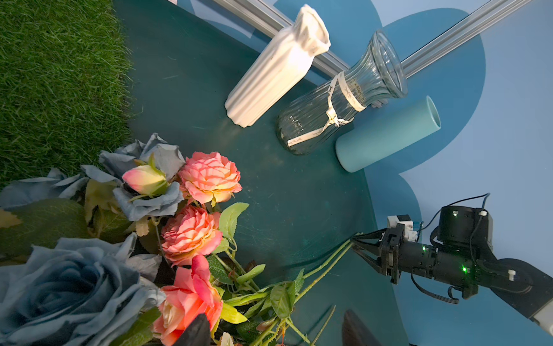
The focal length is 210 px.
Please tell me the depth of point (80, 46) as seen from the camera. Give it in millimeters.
Looks like 246 mm.

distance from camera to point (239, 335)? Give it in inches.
The depth is 9.8 in.

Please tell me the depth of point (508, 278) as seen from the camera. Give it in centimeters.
Point (508, 278) sits about 28.9 cm away.

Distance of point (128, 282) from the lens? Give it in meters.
Somewhere near 0.118 m.

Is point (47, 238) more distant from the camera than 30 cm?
no

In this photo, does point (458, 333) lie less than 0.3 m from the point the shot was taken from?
no

